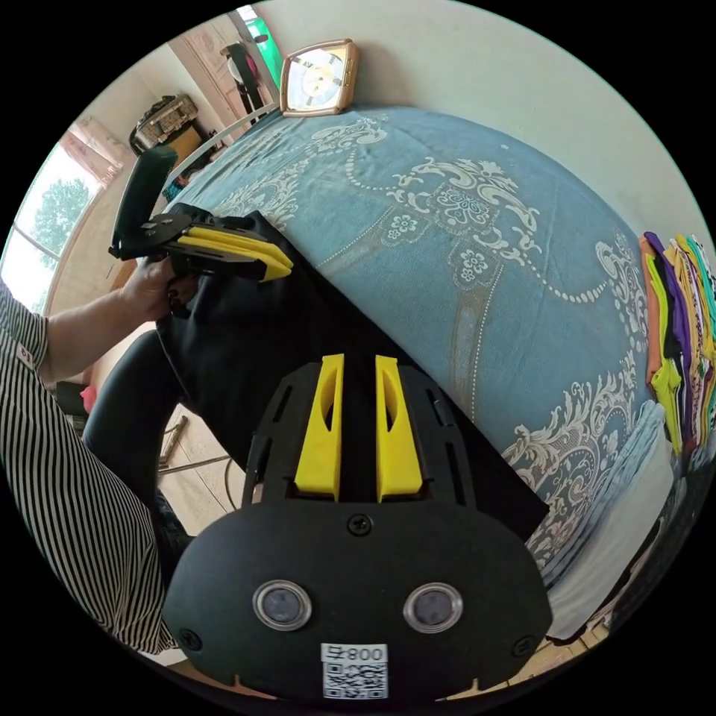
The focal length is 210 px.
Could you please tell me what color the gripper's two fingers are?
Bright yellow
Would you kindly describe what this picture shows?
A person in a striped top is using grippers with yellow fingers near a black garment on a blue patterned bed, with a stack of colorful clothes to the right.
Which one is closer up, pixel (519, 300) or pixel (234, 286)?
pixel (519, 300)
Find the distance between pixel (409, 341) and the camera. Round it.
26 cm
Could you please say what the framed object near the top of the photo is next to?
It is next to the wall, at the far edge of the bed.
